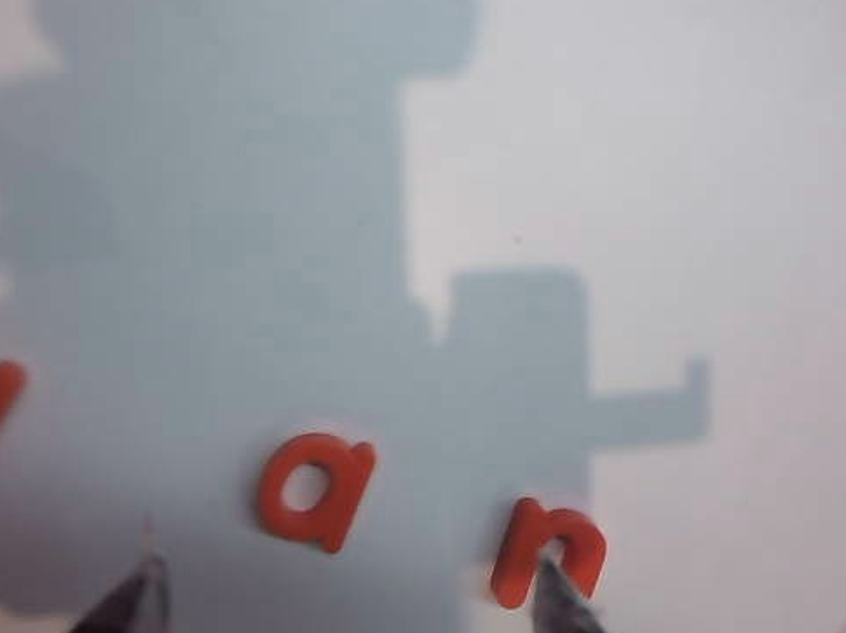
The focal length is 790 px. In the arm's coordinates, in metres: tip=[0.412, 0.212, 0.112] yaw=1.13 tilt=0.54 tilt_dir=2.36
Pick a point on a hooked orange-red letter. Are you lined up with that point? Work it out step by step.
Hooked orange-red letter: pixel (349, 464)
Going straight down, the gripper lands at: (316, 425)
Error right in the picture ≈ 0.007 m
Error up in the picture ≈ -0.008 m
Picture right, in the arm's axes = (cos(yaw), sin(yaw)) = (cos(1.13), sin(1.13)) = (0.427, 0.904)
Picture up, in the arm's axes = (-sin(yaw), cos(yaw)) = (-0.904, 0.427)
Move = error right · picture right + error up · picture up = 0.007 · (0.427, 0.904) + (-0.008) · (-0.904, 0.427) = (0.010, 0.003) m
New position = tip + move = (0.412, 0.212) + (0.010, 0.003) = (0.422, 0.215) m
Distance to move = √(0.010² + 0.003²) = 0.010 m
Lined up (within 0.02 m)? 0.010 < 0.02, so yes
